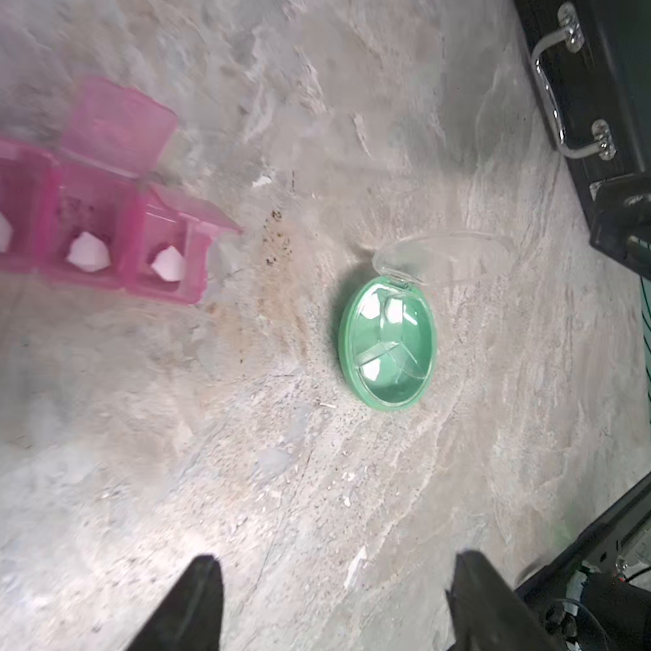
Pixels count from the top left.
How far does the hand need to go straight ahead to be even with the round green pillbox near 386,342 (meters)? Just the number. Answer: 0.157
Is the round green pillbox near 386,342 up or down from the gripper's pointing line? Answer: down
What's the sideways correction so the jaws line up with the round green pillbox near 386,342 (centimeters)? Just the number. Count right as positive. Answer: +2.9
